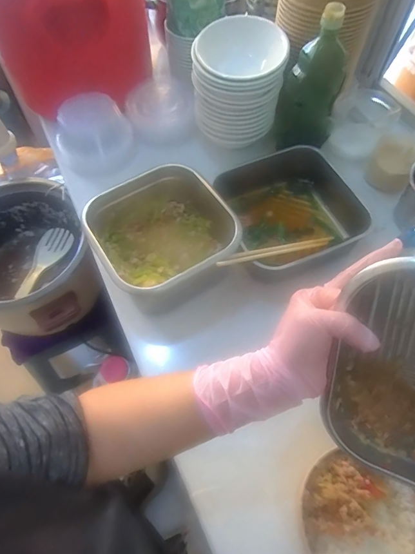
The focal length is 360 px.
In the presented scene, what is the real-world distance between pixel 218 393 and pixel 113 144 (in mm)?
517

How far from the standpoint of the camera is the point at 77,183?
2.204ft

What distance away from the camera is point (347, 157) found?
665 mm

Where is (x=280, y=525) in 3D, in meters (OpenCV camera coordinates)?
(0.081, 0.280, 0.408)

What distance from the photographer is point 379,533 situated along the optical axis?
35.8 cm

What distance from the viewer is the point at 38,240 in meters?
0.926

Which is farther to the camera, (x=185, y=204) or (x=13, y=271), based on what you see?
(x=13, y=271)

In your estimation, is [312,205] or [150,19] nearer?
[312,205]

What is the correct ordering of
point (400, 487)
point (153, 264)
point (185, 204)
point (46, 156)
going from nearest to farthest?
1. point (400, 487)
2. point (153, 264)
3. point (185, 204)
4. point (46, 156)

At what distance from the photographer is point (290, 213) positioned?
0.615 m

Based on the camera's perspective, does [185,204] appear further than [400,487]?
Yes

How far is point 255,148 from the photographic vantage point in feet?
2.262

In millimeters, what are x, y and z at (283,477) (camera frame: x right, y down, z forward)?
(88, 235, 427)

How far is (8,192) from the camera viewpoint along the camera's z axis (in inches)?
34.50

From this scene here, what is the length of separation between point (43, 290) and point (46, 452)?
54.3 cm

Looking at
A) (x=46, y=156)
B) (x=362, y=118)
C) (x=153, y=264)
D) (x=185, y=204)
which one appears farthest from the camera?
(x=46, y=156)

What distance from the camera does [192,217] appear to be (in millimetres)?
596

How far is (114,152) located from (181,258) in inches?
9.56

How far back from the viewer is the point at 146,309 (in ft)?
1.741

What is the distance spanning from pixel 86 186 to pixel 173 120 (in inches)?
7.99

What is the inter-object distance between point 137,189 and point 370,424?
1.386 feet

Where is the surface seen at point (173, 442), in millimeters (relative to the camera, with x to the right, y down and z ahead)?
(-31, 150, 323)

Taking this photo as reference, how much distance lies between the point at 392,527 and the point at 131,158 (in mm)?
651
